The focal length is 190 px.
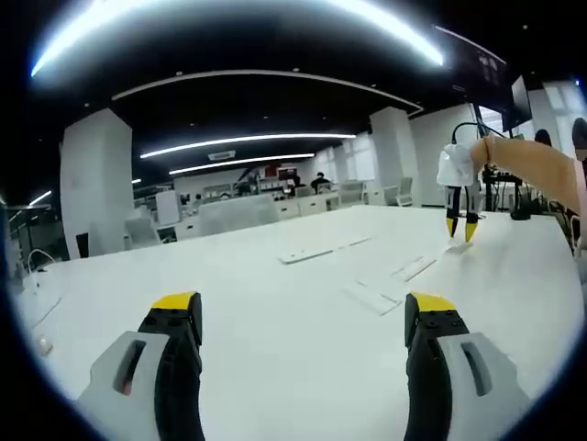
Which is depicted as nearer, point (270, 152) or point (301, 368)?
point (301, 368)

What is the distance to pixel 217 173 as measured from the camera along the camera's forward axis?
16.622 feet

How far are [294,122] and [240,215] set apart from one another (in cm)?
384.3

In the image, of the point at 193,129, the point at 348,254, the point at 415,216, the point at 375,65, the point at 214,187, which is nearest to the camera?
the point at 348,254

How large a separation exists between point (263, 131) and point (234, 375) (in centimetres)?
502.0

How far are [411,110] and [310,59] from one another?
3047mm

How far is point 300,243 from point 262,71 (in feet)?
9.023

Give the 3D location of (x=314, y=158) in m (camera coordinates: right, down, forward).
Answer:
(0.402, -1.773, 5.643)

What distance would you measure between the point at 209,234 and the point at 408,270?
1085 mm

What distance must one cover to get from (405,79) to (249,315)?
3862 millimetres

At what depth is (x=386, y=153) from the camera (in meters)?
3.968

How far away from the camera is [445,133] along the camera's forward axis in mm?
3195

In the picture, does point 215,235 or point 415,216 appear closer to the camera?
point 415,216

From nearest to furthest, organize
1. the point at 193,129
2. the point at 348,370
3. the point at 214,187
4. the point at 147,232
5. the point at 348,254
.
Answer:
1. the point at 348,370
2. the point at 348,254
3. the point at 147,232
4. the point at 193,129
5. the point at 214,187

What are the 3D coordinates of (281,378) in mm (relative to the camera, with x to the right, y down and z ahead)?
(-20, 162, 145)

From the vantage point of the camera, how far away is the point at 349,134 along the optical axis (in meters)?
5.086

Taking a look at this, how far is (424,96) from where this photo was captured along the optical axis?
281.9 cm

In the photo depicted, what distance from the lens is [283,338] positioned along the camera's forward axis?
0.703 ft

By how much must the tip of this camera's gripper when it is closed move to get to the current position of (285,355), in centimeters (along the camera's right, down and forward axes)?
(-1.5, 10.7, 5.7)

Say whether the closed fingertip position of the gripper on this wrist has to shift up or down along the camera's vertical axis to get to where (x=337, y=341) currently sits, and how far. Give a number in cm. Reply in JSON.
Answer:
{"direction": "down", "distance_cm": 9.7}

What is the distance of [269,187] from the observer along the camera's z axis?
5136 mm

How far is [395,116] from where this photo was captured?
11.869ft

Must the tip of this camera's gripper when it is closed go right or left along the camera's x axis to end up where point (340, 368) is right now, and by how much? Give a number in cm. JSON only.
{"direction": "right", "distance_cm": 4.3}

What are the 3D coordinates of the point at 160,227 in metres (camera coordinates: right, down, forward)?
(-1.964, 0.138, 2.204)

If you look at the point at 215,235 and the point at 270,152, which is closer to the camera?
the point at 215,235

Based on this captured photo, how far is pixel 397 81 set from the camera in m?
2.497

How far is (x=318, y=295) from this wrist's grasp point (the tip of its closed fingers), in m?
0.221
